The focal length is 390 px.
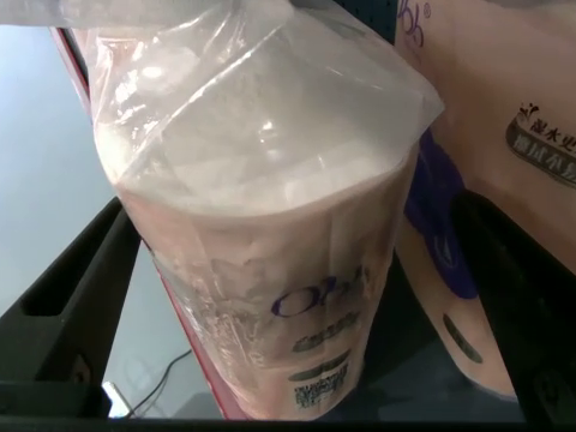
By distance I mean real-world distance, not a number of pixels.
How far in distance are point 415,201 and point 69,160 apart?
1.76m

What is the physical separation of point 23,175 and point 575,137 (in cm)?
194.5

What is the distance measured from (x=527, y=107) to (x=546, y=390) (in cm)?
7.0

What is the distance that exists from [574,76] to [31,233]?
1.73 metres

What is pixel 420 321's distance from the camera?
0.24 metres

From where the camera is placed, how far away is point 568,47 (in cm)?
9.1

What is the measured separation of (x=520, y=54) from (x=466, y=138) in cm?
3.7

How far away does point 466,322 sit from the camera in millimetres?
189

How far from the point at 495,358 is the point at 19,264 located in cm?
162.5

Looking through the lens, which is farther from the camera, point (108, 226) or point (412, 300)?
point (412, 300)

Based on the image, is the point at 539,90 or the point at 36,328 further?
the point at 539,90

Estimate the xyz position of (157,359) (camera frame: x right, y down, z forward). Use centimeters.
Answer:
(-40.0, 44.1, 118.5)

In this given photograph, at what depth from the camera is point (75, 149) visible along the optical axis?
1.65 m

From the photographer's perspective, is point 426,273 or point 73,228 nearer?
point 426,273

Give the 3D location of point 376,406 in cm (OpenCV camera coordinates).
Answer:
(4.9, 10.6, 22.1)

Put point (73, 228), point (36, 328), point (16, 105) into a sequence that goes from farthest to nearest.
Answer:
point (16, 105) > point (73, 228) > point (36, 328)

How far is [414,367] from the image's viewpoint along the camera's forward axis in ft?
0.74

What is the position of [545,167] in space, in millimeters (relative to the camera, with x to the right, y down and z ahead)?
(69, -13, 109)

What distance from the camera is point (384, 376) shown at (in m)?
0.23

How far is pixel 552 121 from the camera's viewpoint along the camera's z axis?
0.10 meters

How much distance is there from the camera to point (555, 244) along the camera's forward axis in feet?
0.39

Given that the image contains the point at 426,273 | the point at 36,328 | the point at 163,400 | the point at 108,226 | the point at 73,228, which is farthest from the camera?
the point at 73,228

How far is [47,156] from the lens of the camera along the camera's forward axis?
5.429 ft
